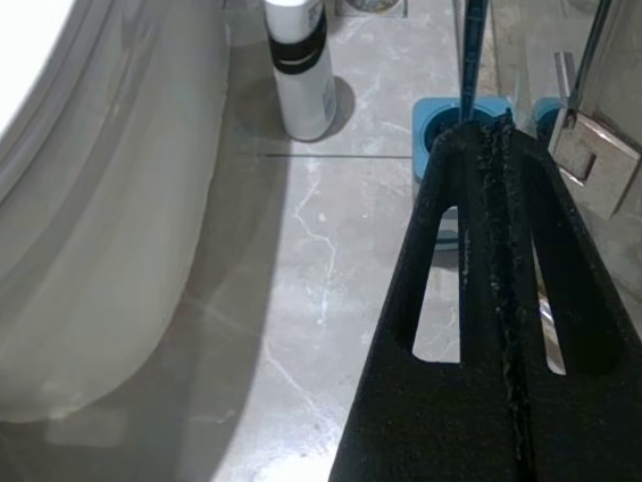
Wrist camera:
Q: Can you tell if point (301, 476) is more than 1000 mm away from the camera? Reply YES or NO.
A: NO
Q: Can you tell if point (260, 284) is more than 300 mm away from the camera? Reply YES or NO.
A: YES
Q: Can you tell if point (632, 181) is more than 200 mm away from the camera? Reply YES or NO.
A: YES
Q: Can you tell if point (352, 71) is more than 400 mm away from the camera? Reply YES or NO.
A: YES
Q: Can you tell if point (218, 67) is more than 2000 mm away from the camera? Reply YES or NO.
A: NO
